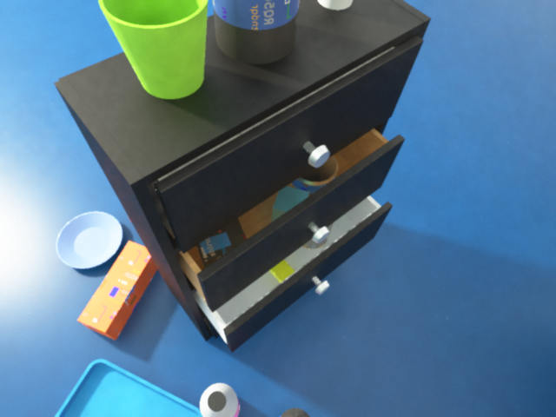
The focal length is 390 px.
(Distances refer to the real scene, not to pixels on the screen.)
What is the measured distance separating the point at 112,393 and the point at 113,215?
418mm

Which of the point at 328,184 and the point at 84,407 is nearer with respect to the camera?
the point at 328,184

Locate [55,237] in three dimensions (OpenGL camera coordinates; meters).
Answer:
(-0.543, -0.071, -0.947)

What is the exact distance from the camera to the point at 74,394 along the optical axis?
759 mm

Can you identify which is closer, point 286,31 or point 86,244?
point 286,31

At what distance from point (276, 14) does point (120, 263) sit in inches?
26.12

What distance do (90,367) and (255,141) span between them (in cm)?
65.6

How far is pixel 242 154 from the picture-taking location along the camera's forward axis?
0.385 m

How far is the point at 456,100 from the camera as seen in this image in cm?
126.9

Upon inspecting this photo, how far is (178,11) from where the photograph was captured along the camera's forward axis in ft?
1.215

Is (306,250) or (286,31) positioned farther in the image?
(306,250)

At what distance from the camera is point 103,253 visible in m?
0.927

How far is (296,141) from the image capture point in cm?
44.0

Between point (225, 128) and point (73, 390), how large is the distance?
0.679 metres

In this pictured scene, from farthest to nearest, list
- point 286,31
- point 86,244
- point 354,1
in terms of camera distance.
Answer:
point 86,244
point 354,1
point 286,31

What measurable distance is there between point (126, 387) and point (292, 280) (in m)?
0.445

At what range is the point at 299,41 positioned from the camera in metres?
0.435

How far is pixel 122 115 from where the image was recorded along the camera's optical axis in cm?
36.5

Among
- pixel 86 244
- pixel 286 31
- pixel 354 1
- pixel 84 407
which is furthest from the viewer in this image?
pixel 86 244

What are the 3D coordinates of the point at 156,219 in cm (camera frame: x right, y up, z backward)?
(-12.1, -1.1, -38.7)

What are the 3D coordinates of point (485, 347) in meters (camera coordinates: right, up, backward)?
(0.462, -0.309, -0.866)

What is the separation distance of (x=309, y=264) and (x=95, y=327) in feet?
1.523

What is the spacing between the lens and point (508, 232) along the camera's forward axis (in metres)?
1.022
